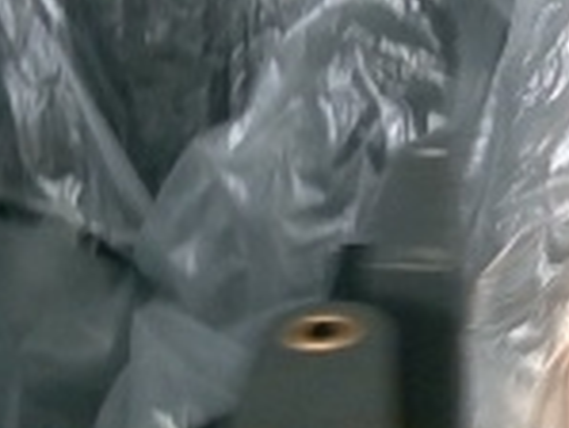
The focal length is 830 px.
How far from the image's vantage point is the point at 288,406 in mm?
64

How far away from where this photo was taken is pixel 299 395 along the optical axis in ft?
0.213

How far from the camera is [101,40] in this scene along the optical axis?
0.254m

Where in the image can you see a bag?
(528, 170)

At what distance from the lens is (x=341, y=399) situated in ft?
0.209

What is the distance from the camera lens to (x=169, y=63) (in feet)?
0.842

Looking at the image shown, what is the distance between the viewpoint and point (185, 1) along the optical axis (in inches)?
9.88
